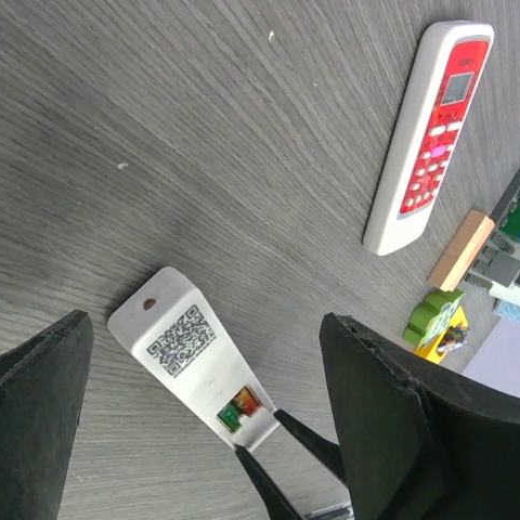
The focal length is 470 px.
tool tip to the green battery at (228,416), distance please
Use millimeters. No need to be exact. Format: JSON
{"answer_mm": 116}
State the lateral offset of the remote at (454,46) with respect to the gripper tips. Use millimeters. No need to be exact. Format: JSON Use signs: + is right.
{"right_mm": 117}
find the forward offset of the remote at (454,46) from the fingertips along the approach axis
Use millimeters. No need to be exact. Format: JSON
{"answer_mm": 144}
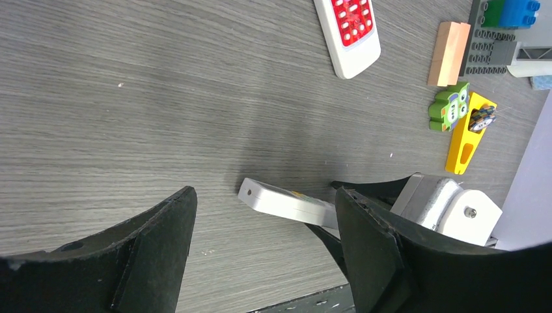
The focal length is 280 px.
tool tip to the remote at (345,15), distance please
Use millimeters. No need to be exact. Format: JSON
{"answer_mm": 179}
